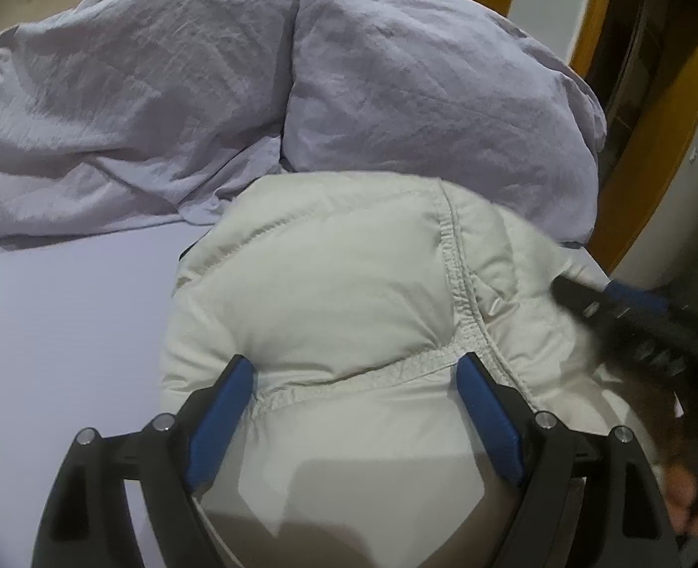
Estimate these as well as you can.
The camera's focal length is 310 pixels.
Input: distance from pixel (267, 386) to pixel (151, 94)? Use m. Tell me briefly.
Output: 0.314 m
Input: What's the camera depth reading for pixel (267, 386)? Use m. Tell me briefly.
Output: Around 0.113 m.
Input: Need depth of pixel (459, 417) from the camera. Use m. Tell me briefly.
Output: Maybe 0.101 m.
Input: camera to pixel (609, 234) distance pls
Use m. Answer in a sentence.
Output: The depth is 1.070 m.
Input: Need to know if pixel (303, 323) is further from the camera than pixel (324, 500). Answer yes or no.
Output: Yes.
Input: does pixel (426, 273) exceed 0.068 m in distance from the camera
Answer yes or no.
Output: Yes.
